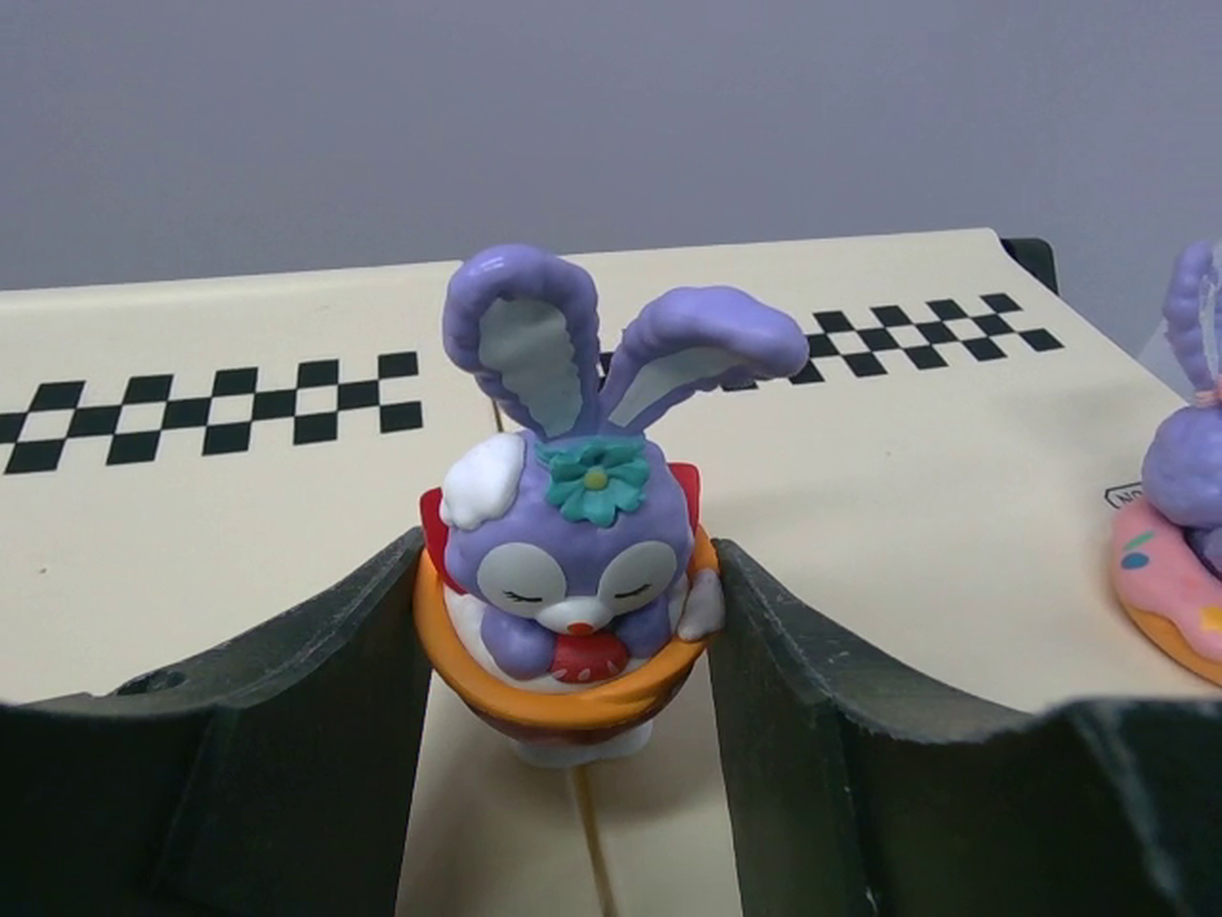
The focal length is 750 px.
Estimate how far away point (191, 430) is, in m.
0.212
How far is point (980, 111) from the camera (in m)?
0.495
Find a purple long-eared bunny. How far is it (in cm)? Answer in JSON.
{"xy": [569, 539], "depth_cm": 10.8}
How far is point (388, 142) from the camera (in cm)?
41.3
